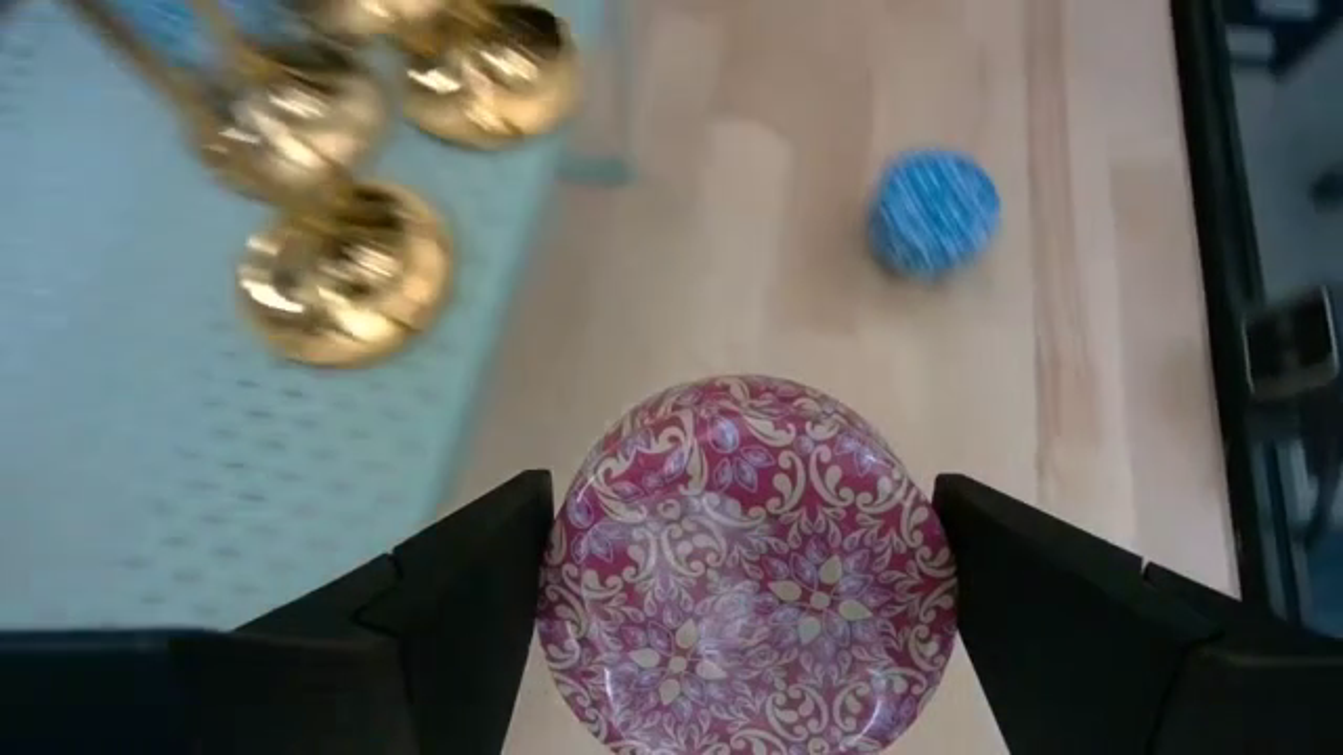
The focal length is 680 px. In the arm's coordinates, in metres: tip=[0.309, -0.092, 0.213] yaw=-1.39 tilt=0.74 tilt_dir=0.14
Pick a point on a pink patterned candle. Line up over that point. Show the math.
Pink patterned candle: pixel (739, 565)
Where the gripper would land: (740, 502)
Error right in the image ≈ -0.001 m
Error up in the image ≈ -0.012 m
Image right, in the arm's axes = (cos(yaw), sin(yaw)) = (cos(-1.39), sin(-1.39)) = (0.180, -0.984)
Image up, in the arm's axes = (-sin(yaw), cos(yaw)) = (0.984, 0.180)
Move = error right × image right + error up × image up = -0.001 × (0.180, -0.984) + (-0.012) × (0.984, 0.180) = (-0.012, -0.001) m
New position = tip + move = (0.309, -0.092) + (-0.012, -0.001) = (0.297, -0.093) m
Length of the move = √((-0.012)² + (-0.001)²) = 0.012 m
Lined up before the move (within 0.02 m)? 0.012 < 0.02, so yes
